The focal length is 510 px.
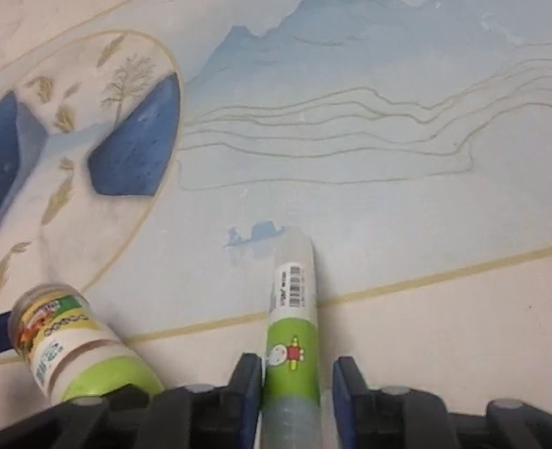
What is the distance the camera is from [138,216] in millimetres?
293

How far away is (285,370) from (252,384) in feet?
0.06

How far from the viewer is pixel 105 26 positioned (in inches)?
15.62

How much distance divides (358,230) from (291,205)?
3.8 cm

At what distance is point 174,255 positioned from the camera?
271mm

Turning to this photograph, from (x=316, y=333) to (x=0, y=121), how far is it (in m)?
0.38

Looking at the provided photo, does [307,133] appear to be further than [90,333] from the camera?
Yes

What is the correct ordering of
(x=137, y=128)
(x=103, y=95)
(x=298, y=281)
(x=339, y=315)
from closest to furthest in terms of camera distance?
(x=298, y=281) → (x=339, y=315) → (x=137, y=128) → (x=103, y=95)

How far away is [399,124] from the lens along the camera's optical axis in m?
0.26

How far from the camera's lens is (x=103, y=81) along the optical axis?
0.36 m

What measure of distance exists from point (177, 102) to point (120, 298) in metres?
0.13

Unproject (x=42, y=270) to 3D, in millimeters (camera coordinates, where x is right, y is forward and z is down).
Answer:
(-149, 306, 28)

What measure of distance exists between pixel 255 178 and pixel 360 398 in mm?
183

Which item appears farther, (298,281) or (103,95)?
(103,95)

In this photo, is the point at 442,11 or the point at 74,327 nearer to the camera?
the point at 74,327

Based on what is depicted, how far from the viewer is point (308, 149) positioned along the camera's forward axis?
0.881 feet

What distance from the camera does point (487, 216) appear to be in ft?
0.72

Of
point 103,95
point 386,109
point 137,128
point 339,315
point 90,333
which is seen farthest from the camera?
point 103,95

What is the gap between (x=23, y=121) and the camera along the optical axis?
384 mm

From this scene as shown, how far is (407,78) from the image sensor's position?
26.6cm

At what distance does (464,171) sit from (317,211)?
0.241 feet

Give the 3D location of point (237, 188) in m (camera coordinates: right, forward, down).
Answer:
(-0.021, 0.275, -0.019)

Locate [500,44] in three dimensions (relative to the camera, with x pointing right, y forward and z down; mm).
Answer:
(122, 254, -101)
